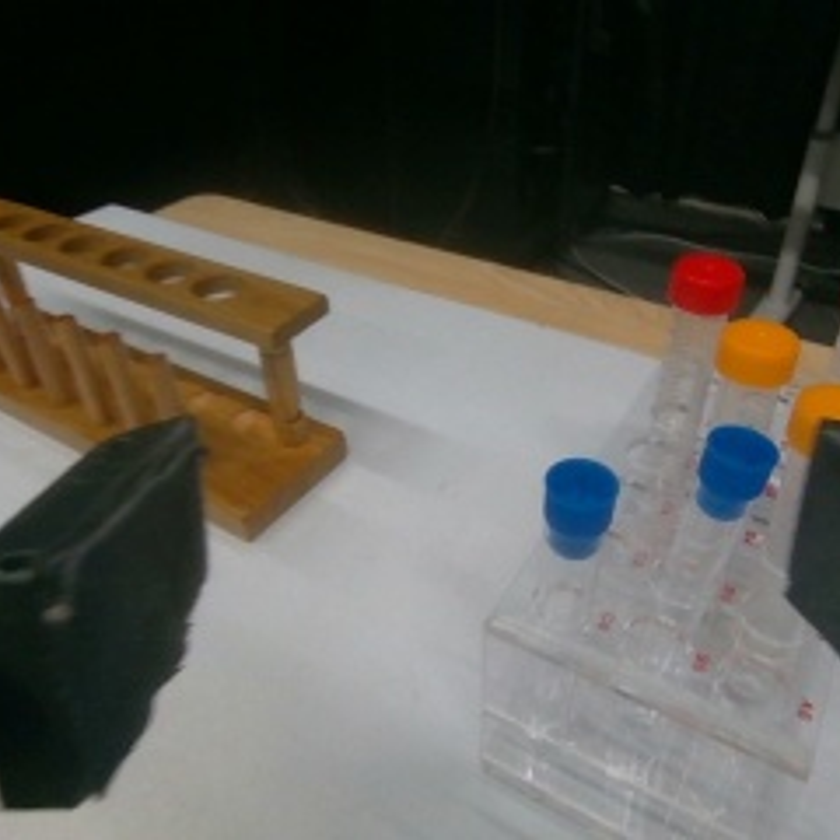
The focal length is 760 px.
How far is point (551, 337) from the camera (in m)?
0.444
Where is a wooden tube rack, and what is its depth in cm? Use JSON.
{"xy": [54, 372], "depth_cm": 36.7}
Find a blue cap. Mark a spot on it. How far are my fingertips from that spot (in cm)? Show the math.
Where the fingertips would meet: pixel (482, 463), depth ~ 11.2 cm
Blue cap: pixel (579, 481), depth ~ 16.9 cm
Forward = object depth - fingertip depth = 16.9 - 11.2 = 5.7 cm
Right of the fingertips ~ 2.6 cm
Down from the fingertips ~ 0.7 cm
Straight-line distance = sqrt(forward**2 + right**2 + down**2) = sqrt(5.7**2 + 2.6**2 + 0.7**2) = 6.3 cm
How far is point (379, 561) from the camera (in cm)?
30.9
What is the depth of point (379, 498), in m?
0.340
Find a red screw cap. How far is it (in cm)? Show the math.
Pixel: (705, 288)
Edges: (670, 275), (741, 292)
Size in pixels = sqrt((741 - 670)**2 + (292 - 275)**2) = 73 px
True size ~ 2.1 cm
Depth = focal length * true size / size in pixels = 760 * 2.1 / 73 = 21.9 cm
